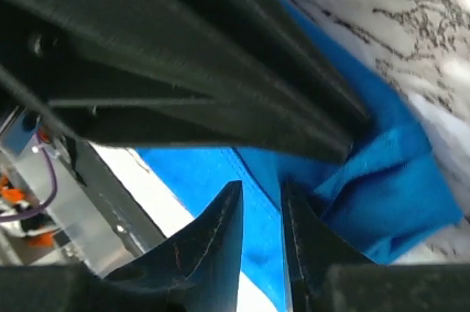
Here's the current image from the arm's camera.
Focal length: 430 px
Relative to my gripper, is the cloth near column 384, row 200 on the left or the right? Right
